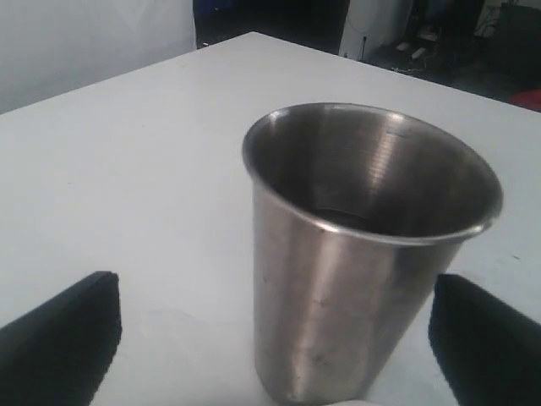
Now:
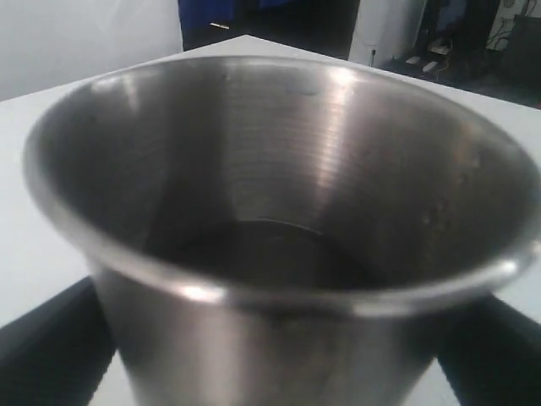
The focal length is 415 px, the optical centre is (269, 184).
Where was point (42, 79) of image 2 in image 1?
[83, 73]
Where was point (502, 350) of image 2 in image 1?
on the gripper
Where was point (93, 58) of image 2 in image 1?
[123, 55]
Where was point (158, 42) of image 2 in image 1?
[176, 39]
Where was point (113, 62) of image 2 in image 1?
[139, 57]
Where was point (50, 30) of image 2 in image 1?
[91, 31]
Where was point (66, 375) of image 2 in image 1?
on the gripper
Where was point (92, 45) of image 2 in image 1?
[123, 43]
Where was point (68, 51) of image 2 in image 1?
[104, 49]
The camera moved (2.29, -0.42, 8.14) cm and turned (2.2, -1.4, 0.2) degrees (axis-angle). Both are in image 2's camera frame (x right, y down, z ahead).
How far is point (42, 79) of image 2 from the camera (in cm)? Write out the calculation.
Same point in image 1: (83, 73)
Lens distortion: small
Corrected for the turn = (83, 73) rotated by (-2.2, 1.4, -0.2) degrees = (96, 92)
Shift in x = 96 - 42 = 54 px
Pixels from centre = 96 - 269 = -173 px
Depth = (focal length · move right - pixels from centre · move ahead) / shift = (415 · 2.29 - (-173) · 8.14) / 54 = (950.35 - (-1408.22)) / 54 = 2358.57 / 54 = 43.7 cm
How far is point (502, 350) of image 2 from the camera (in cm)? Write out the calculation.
Same point in image 1: it moves with the camera, so can't triangulate
Depth by eye ≈ 8.7 cm
